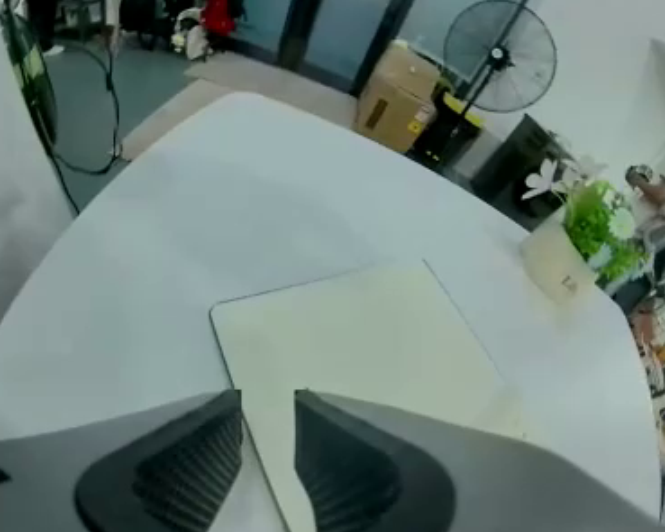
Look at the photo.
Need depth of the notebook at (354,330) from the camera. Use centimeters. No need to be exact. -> Maybe 20 centimeters.
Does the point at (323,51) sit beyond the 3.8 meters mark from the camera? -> No
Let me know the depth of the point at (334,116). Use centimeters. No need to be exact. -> It's roughly 220 centimeters from the lens.
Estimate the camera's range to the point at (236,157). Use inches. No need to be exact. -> Maybe 10 inches.
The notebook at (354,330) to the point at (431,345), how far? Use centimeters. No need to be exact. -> Roughly 8 centimeters in a straight line.
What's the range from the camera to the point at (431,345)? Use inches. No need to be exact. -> Somewhere near 9 inches.
